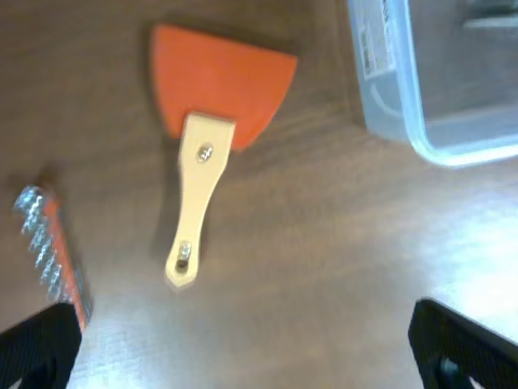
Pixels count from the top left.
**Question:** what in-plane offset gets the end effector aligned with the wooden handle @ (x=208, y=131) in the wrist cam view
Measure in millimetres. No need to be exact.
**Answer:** The sideways and vertical offset from the gripper's axis to the wooden handle is 26 mm left and 4 mm up.

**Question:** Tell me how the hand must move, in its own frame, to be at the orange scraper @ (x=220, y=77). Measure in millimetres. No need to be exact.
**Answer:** The arm brings its fingertips to the orange scraper by translating the gripper 17 mm left, 39 mm up and 182 mm forward.

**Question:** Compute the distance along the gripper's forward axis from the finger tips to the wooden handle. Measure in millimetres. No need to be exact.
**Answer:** The approach depth from the fingertips to the wooden handle is about 170 mm.

